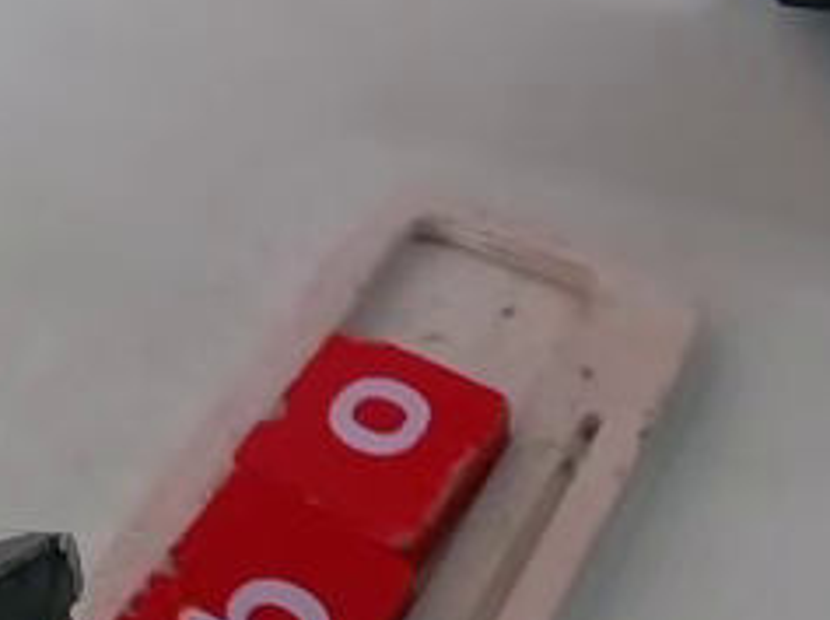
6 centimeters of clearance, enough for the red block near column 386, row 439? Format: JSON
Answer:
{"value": true}
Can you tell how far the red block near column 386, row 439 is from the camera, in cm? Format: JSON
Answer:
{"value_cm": 20.5}
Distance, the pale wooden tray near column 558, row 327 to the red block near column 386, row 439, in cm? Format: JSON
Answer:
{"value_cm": 4.0}
